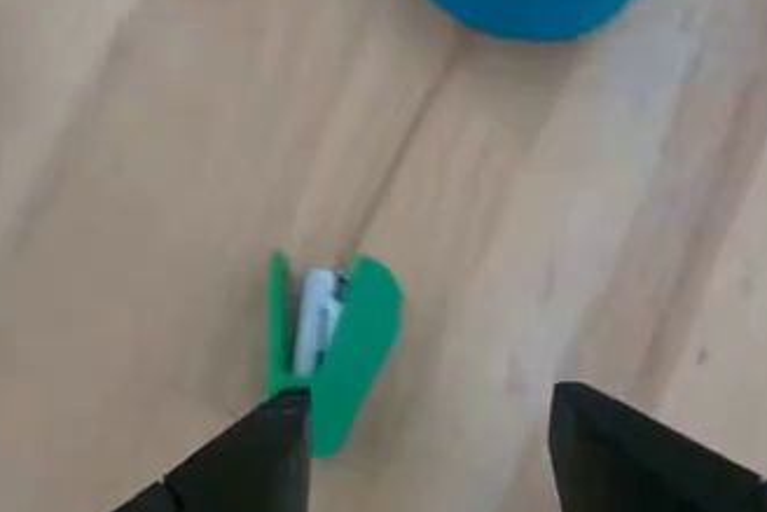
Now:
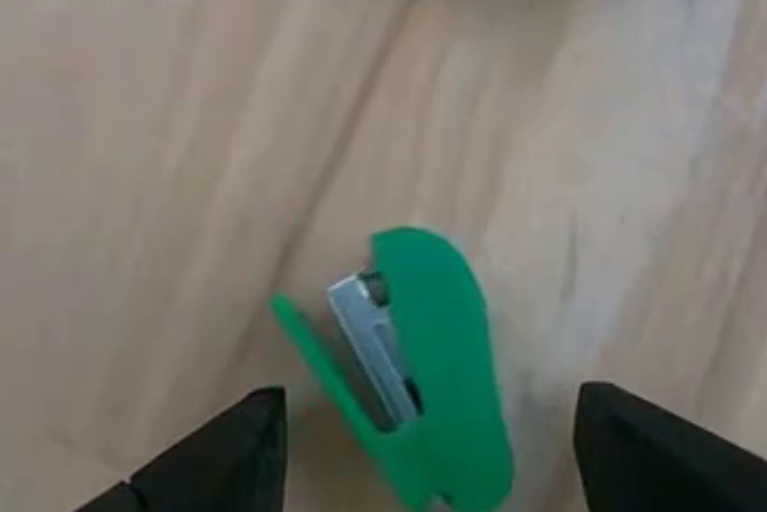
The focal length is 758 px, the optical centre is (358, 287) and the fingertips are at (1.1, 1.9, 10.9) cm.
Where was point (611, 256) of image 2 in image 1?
[578, 273]
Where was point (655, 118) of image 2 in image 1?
[613, 177]
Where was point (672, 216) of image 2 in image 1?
[622, 247]
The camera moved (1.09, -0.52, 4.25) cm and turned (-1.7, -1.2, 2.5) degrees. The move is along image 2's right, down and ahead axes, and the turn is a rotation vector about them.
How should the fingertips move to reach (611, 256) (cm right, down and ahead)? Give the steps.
In image 1: (578, 273)
Lens distortion: small, but there's too little parallax to triangulate reliably
Depth by eye: about 11.2 cm
Right of the camera = (x - centre x) * depth / focal length = (611 - 358) * 11.2 / 758 = 3.7 cm
Down from the camera = (y - centre y) * depth / focal length = (256 - 287) * 11.2 / 758 = -0.5 cm
Offset = (right, down, depth) - fingertips = (3.7, -0.5, 11.2) - (1.1, 1.9, 10.9) = (2.6, -2.4, 0.3) cm
Between the fingers? no
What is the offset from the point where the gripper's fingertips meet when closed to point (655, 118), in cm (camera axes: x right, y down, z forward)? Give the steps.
In image 1: (613, 177)
Lens distortion: small
With the camera's turn undone = (613, 177) rotated by (1.7, 1.2, -2.5) degrees = (627, 142)
Disparity in x = 627 - 655 = -28 px
Pixels from centre = 627 - 358 = 269 px
Depth = (focal length * move right - pixels from centre * move ahead) / disparity = (758 * 1.09 - 269 * 4.25) / (-28) = (826.22 - 1143.25) / (-28) = -317.03 / (-28) = 11.3 cm
Right of the camera = (x - centre x) * depth / focal length = (655 - 358) * 11.3 / 758 = 4.4 cm
Down from the camera = (y - centre y) * depth / focal length = (118 - 287) * 11.3 / 758 = -2.5 cm
Offset = (right, down, depth) - fingertips = (4.4, -2.5, 11.3) - (1.1, 1.9, 10.9) = (3.3, -4.4, 0.4) cm
Between the fingers? no
